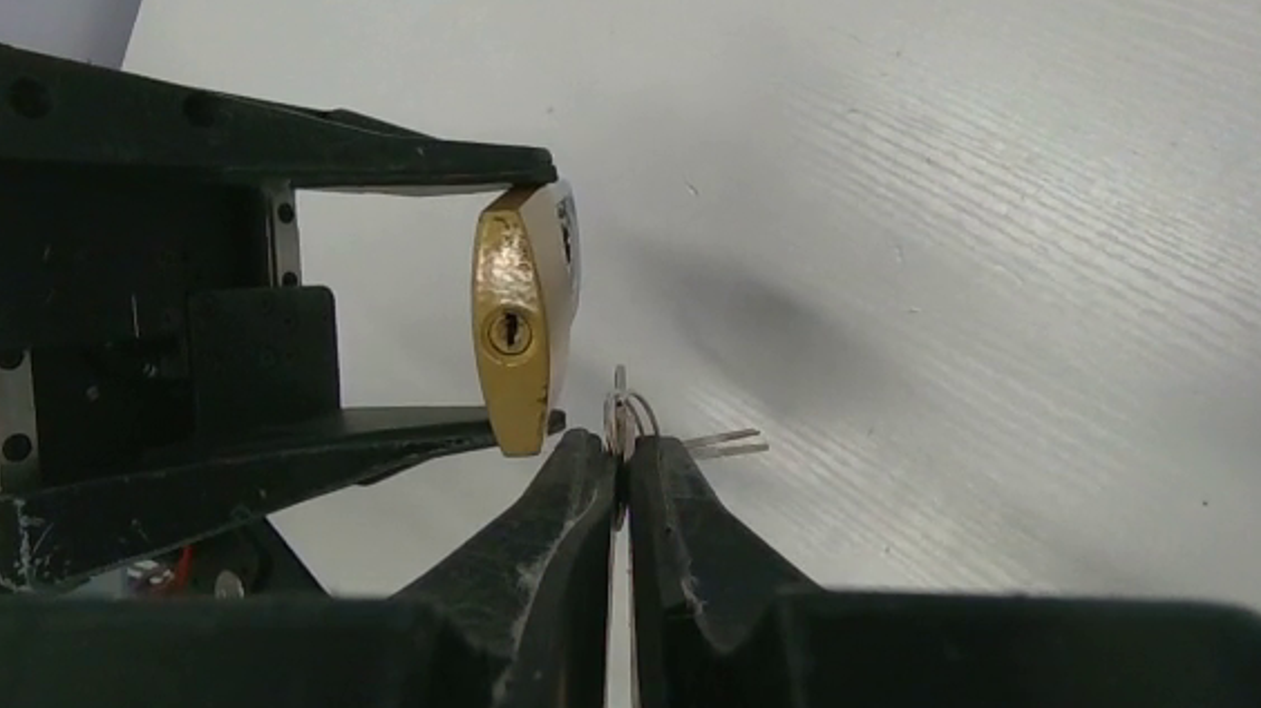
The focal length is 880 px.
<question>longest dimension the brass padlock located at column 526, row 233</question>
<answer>6.0 cm</answer>
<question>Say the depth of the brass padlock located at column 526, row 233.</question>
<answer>18.6 cm</answer>
